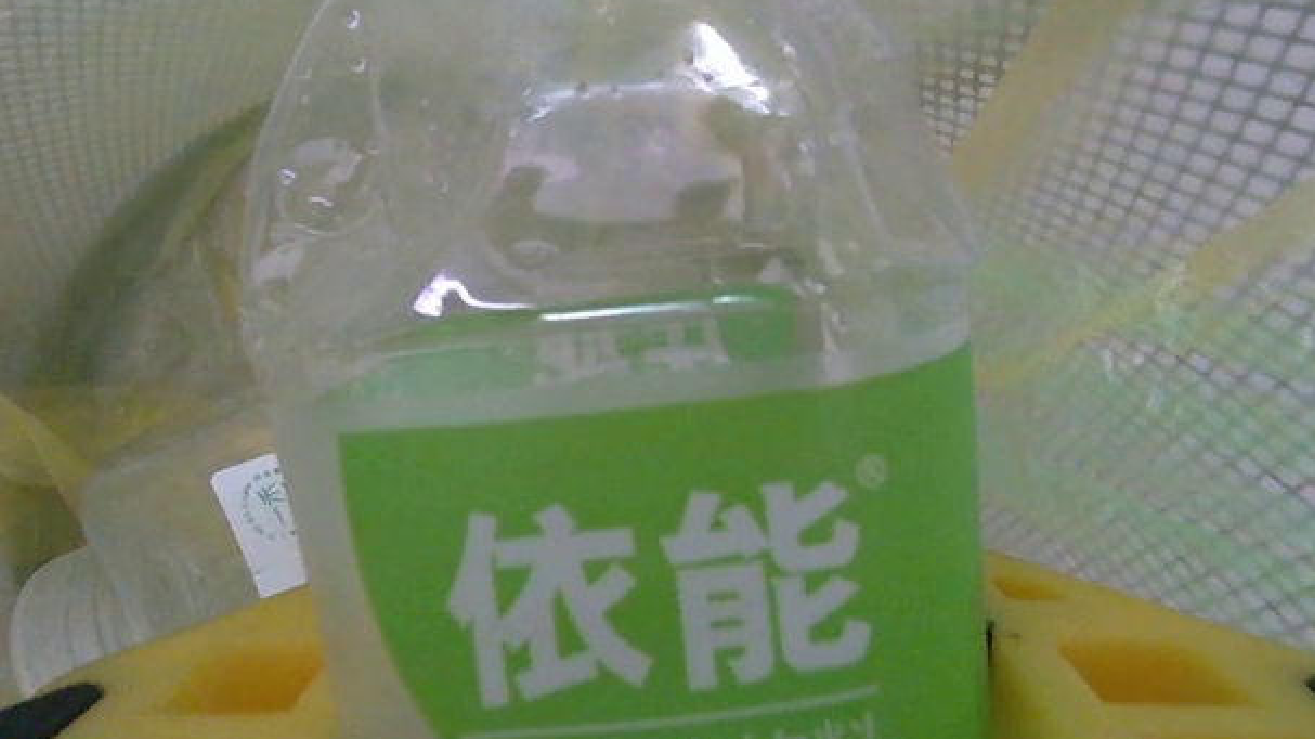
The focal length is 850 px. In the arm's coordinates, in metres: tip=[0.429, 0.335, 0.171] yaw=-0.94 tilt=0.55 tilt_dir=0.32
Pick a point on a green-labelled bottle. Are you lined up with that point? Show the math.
Green-labelled bottle: at (653, 402)
Going straight down, the gripper lands at: (696, 592)
Gap right in the image ≈ -0.010 m
Gap up in the image ≈ 0.023 m
Image right, in the arm's axes = (cos(yaw), sin(yaw)) = (cos(-0.94), sin(-0.94)) = (0.590, -0.808)
Image up, in the arm's axes = (-sin(yaw), cos(yaw)) = (0.808, 0.590)
Move = gap right × image right + gap up × image up = -0.010 × (0.590, -0.808) + 0.023 × (0.808, 0.590) = (0.013, 0.022) m
Target = tip + move = (0.429, 0.335) + (0.013, 0.022) = (0.442, 0.357) m
Length of the move = √(0.013² + 0.022²) = 0.026 m
Lined up (within 0.02 m)? 0.026 ≥ 0.02, so no
